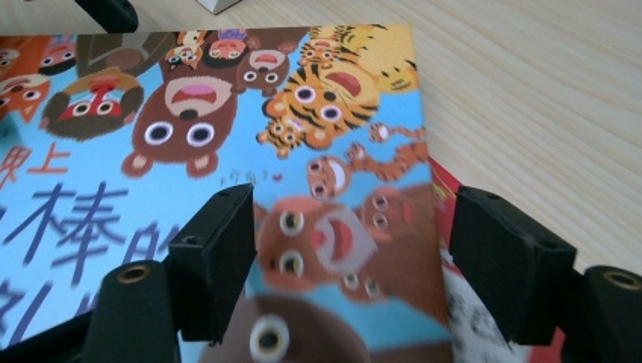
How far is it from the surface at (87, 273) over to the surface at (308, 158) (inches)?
3.4 in
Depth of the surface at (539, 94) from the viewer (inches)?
6.9 in
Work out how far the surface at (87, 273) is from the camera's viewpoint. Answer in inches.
4.3 in
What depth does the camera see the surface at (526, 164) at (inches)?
6.1 in
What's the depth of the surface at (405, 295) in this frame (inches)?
4.0 in
